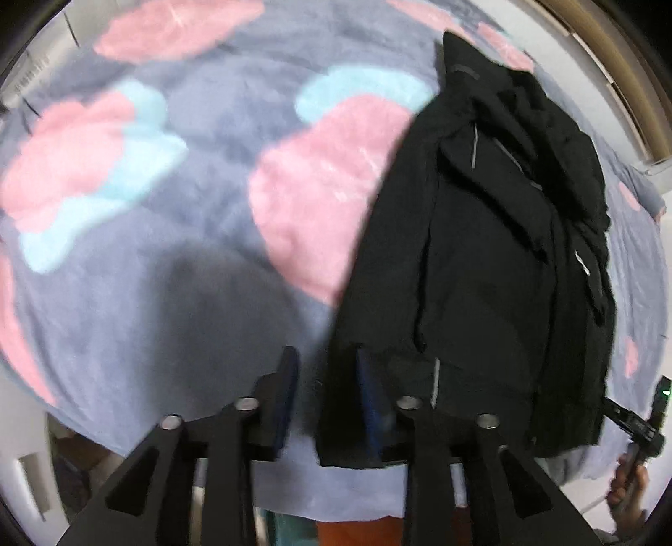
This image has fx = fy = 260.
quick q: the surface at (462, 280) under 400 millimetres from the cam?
Yes
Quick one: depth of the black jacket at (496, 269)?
189 millimetres or so.
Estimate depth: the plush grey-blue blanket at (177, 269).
135 millimetres, roughly.
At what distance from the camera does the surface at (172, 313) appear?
It's about 128 millimetres away.
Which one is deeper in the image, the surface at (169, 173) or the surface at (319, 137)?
I'd go with the surface at (319, 137).
